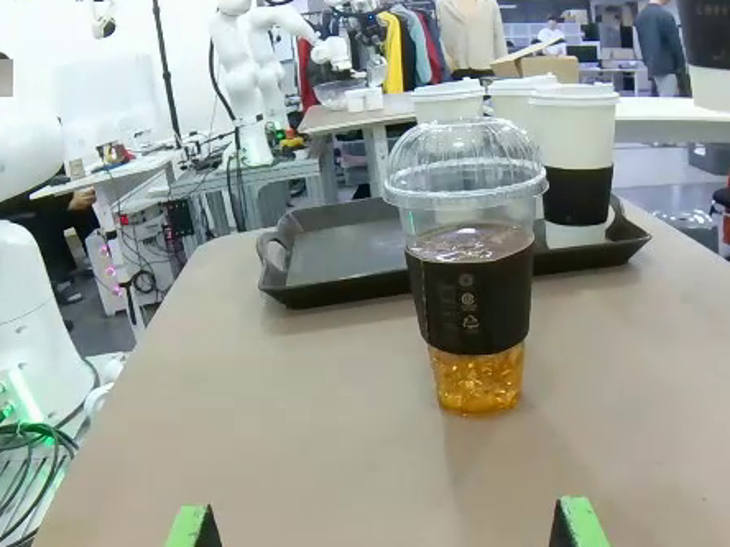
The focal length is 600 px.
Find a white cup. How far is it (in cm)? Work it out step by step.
Location: (444, 101)
Edge pixels: (414, 107), (483, 96)
Span in pixels = √((483 - 414)² + (107 - 96)²) = 70 px
Physical span ≈ 7.9 cm
Distance = focal length × physical span / span in pixels = 600 × 7.9 / 70 = 67.7 cm
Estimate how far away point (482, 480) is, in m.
0.317
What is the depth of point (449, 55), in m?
3.913
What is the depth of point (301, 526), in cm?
30.0
